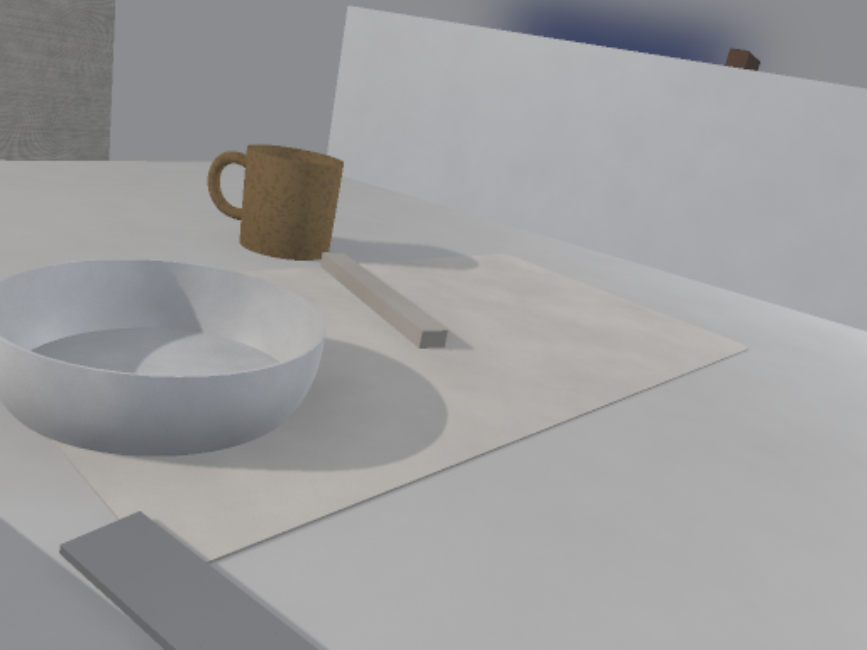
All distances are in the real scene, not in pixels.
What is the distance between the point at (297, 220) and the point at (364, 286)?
10.0 centimetres
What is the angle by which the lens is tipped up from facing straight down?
71°
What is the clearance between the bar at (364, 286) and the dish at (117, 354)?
8.8 centimetres
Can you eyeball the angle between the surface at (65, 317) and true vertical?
19°
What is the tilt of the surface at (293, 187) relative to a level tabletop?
89°
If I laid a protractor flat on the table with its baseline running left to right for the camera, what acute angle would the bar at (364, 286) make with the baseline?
60°
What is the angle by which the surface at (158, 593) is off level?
0°
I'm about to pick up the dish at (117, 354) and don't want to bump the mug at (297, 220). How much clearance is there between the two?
17.6 centimetres
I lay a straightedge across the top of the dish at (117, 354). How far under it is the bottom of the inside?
3.5 centimetres
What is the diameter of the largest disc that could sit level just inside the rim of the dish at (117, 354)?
13.9 centimetres
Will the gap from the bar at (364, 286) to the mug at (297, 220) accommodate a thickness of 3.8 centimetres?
No
